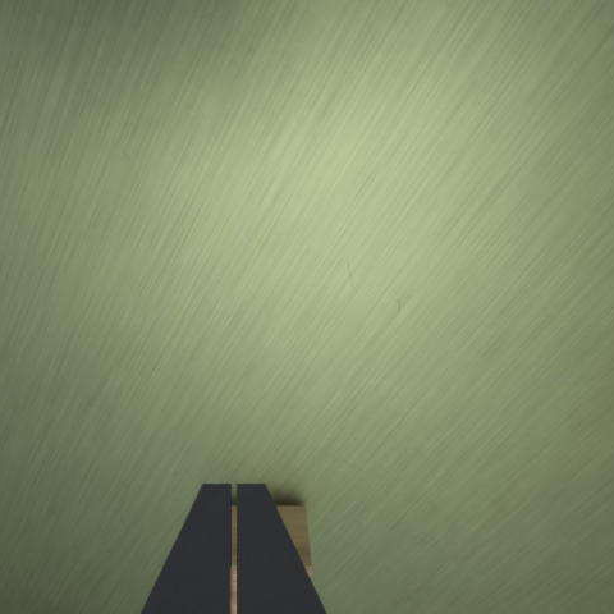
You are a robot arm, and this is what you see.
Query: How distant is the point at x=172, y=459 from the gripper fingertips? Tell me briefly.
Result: Approximately 184 mm.
